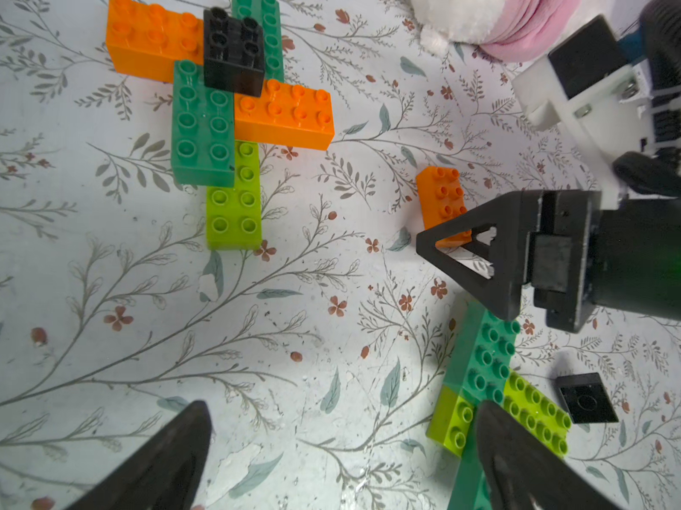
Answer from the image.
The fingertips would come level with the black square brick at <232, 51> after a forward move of 13.5 cm.
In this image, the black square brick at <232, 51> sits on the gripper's left.
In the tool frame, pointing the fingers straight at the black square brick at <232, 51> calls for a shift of 6.6 cm left and 11.1 cm up.
